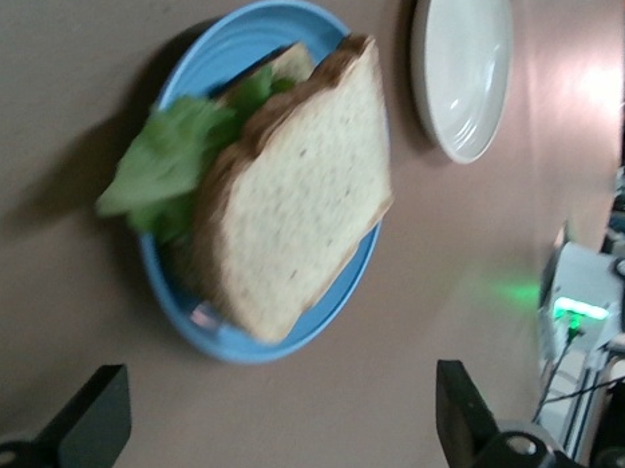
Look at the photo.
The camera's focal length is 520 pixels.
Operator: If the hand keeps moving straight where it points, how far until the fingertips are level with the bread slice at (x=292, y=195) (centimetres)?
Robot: 7.6
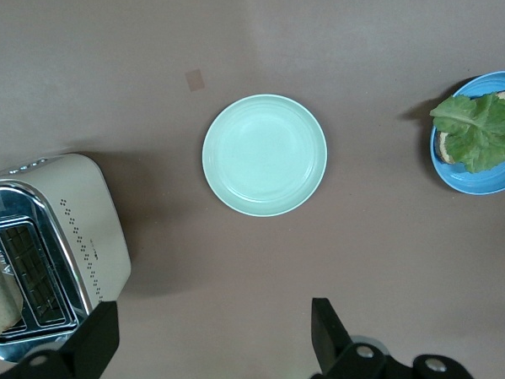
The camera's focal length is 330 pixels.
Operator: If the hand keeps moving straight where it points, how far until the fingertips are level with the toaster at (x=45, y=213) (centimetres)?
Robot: 21.4
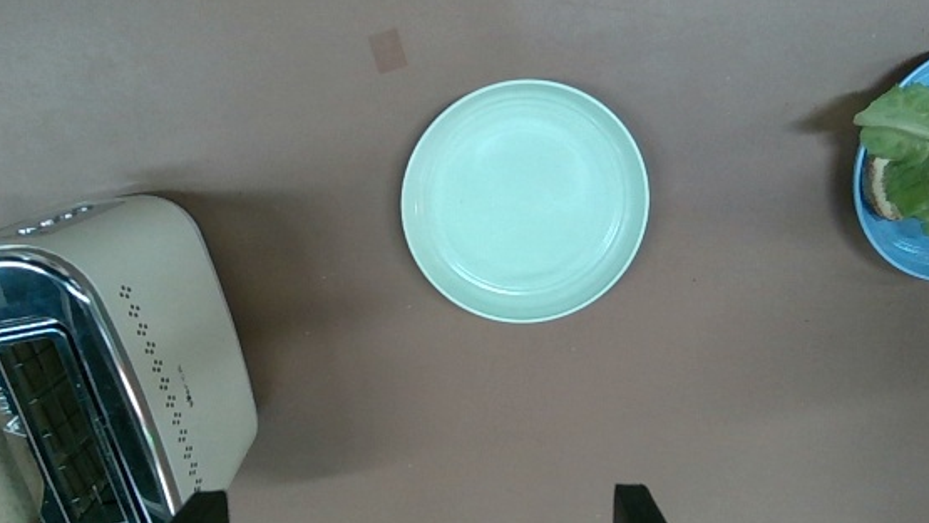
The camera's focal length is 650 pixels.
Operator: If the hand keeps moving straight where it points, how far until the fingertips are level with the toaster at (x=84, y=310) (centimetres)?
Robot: 21.1
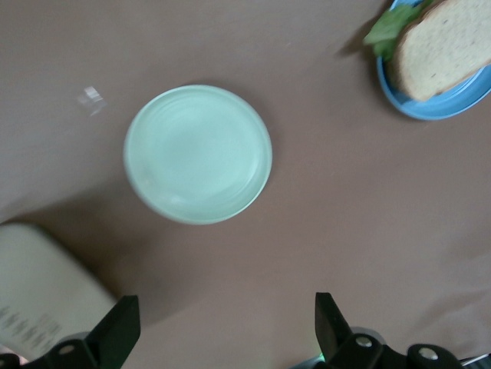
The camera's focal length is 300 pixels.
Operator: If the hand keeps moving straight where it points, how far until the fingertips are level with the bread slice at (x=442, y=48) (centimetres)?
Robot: 21.1
